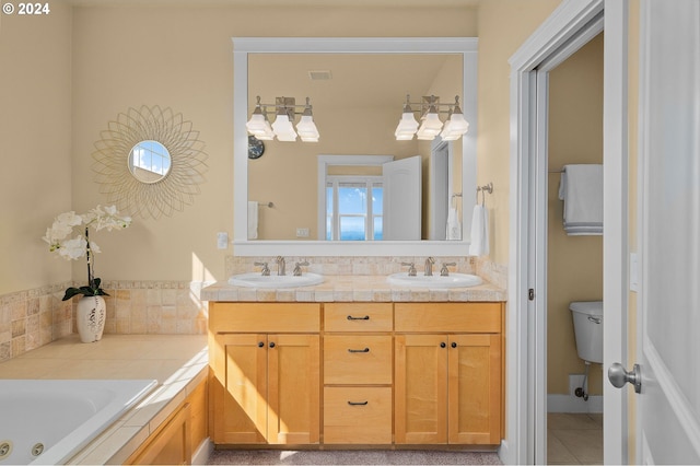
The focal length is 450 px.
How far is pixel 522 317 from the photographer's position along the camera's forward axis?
2.17 metres

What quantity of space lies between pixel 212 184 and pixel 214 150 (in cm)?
22

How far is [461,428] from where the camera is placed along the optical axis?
2334 millimetres

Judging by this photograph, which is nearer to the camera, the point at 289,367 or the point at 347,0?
the point at 289,367

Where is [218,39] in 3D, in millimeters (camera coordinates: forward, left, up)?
(2855, 843, 1235)

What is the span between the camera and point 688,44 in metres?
0.60

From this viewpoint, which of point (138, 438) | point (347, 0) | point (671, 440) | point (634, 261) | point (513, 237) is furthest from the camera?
point (347, 0)

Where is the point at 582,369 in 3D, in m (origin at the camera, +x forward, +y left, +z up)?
(2.79, -1.46, -0.85)

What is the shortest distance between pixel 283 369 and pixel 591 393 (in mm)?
1923

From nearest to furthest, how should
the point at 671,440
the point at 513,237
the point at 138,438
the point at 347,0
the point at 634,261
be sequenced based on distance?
the point at 671,440 → the point at 634,261 → the point at 138,438 → the point at 513,237 → the point at 347,0

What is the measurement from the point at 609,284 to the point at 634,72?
2.06 ft

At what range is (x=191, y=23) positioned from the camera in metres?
2.85

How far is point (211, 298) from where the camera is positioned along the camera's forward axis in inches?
90.1

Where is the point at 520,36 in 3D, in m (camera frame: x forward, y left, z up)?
(2.16, -0.82, 0.95)

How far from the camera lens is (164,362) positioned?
7.48ft

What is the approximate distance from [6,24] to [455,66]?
8.25 feet

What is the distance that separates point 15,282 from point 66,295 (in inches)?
10.4

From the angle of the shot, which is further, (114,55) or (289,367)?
(114,55)

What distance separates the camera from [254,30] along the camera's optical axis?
286 cm

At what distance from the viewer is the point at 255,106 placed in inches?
112

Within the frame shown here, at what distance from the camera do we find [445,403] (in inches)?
91.0

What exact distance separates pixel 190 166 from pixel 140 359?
1.21m
